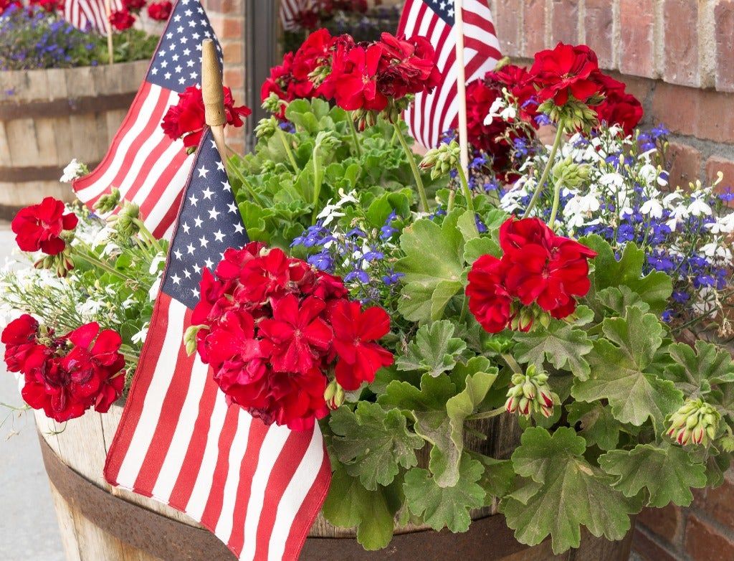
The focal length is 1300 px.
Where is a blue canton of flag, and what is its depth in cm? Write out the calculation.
Position in the image: (203, 226)
Edges: (186, 305), (211, 132)
Span in pixels = sqrt((211 - 186)**2 + (305 - 132)**2) = 175 px
Actual span ~ 10.4 cm
Depth = focal length * actual span / span in pixels = 1300 * 10.4 / 175 = 77.3 cm
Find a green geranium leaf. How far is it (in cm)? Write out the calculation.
Position in the image: (563, 493)
Edges: (515, 452), (620, 538)
Span in pixels = sqrt((620 - 515)**2 + (538 - 452)**2) = 136 px
Actual span ~ 8.2 cm
Depth = focal length * actual span / span in pixels = 1300 * 8.2 / 136 = 78.4 cm
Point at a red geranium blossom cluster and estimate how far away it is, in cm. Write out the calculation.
Position in the image: (284, 335)
Edges: (201, 288), (370, 380)
Span in pixels = sqrt((370 - 201)**2 + (380 - 288)**2) = 192 px
Actual span ~ 10.3 cm
Depth = focal length * actual span / span in pixels = 1300 * 10.3 / 192 = 69.7 cm
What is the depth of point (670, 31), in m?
0.998
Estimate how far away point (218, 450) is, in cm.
78.3
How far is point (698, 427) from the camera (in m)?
0.709
